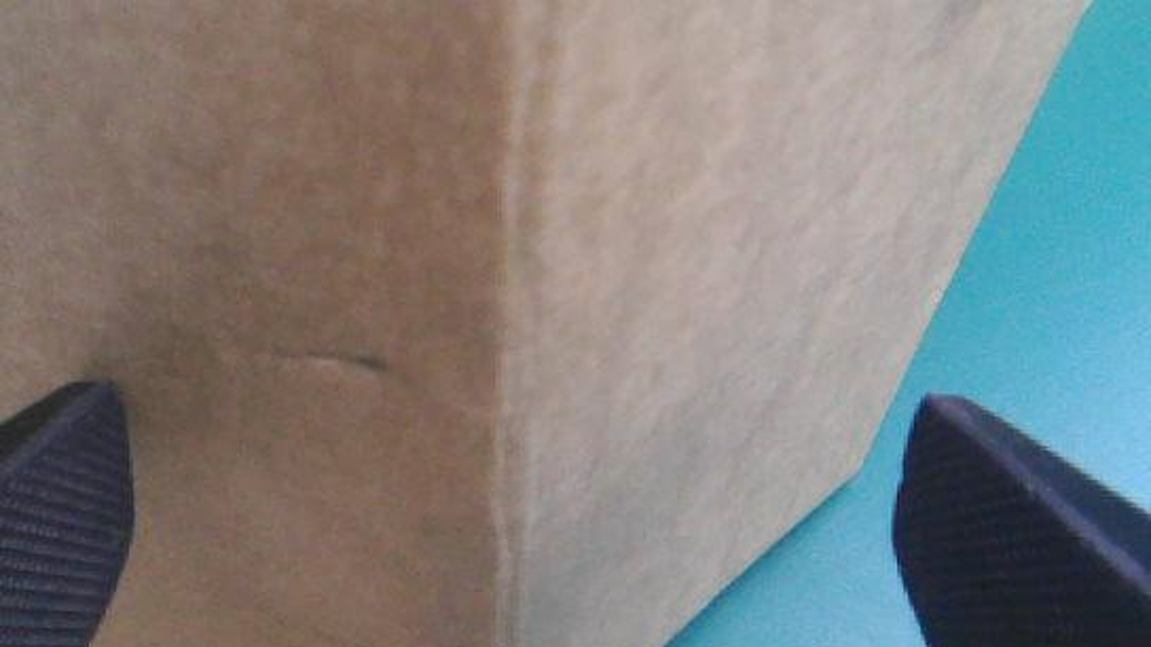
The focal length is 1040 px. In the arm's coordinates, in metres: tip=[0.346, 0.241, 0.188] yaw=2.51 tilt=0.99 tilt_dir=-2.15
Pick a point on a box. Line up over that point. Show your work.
Box: at (496, 132)
Where the gripper would land: (517, 462)
Error right in the picture ≈ 0.001 m
Error up in the picture ≈ 0.003 m
Picture right, in the arm's axes = (cos(yaw), sin(yaw)) = (cos(2.51), sin(2.51)) = (-0.807, 0.590)
Picture up, in the arm's axes = (-sin(yaw), cos(yaw)) = (-0.590, -0.807)
Move = error right · picture right + error up · picture up = 0.001 · (-0.807, 0.590) + 0.003 · (-0.590, -0.807) = (-0.003, -0.002) m
Target = tip + move = (0.346, 0.241) + (-0.003, -0.002) = (0.343, 0.239) m
Length of the move = √((-0.003)² + (-0.002)²) = 0.004 m
Already lined up (within 0.02 m)? 0.004 < 0.02, so yes
